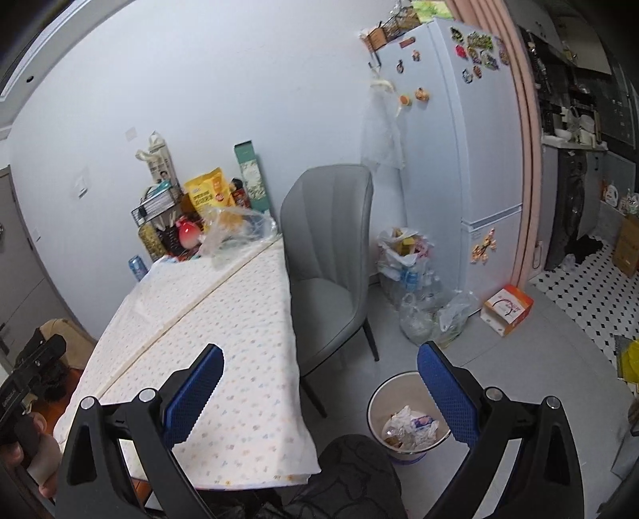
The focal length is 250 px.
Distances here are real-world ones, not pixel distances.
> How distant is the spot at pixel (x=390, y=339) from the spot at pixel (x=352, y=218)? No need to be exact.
75cm.
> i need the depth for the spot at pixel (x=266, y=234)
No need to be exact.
76cm.
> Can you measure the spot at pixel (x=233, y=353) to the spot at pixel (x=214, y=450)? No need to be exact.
19cm.
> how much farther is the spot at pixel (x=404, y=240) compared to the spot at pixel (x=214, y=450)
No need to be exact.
101cm.
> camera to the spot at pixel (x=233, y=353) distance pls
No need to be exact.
41cm.
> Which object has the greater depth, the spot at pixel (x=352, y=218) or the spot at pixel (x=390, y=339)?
The spot at pixel (x=390, y=339).
